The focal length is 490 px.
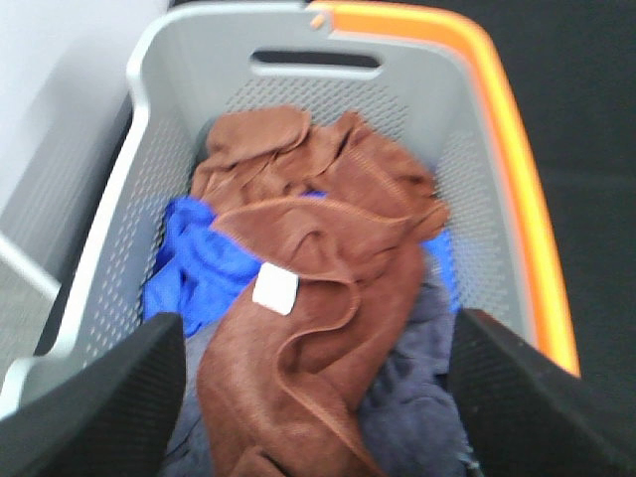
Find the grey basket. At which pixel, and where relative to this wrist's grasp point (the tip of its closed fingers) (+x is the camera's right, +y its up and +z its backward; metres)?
[200,60], offset (-0.100, 0.166, -0.304)

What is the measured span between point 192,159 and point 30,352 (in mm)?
236

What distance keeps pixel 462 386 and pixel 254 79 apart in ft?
1.251

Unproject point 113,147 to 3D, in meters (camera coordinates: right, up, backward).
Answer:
(-0.244, 0.083, -0.596)

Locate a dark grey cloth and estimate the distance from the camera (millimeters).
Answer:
(417,398), 330 millimeters

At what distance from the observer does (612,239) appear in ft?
1.635

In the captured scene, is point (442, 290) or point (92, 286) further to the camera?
point (442, 290)

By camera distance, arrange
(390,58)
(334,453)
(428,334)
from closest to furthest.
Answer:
1. (334,453)
2. (428,334)
3. (390,58)

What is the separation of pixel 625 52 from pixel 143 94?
24.55 inches

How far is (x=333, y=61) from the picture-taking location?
441mm

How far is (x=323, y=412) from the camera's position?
0.939 feet

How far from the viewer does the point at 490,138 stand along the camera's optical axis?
0.345 meters

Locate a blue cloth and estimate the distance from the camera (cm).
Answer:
(194,262), 38.9 cm

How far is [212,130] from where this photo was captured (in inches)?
18.43

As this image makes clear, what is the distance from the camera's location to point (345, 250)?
1.271 ft

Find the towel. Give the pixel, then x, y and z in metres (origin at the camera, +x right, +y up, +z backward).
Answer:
(328,249), at (0.009, -0.025, -0.360)

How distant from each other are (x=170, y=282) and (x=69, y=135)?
0.793 ft

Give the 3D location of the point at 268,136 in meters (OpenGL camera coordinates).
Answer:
(-0.045, 0.075, -0.460)

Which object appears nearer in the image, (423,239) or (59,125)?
(423,239)

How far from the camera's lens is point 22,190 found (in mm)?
473

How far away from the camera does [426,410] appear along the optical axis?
323 millimetres
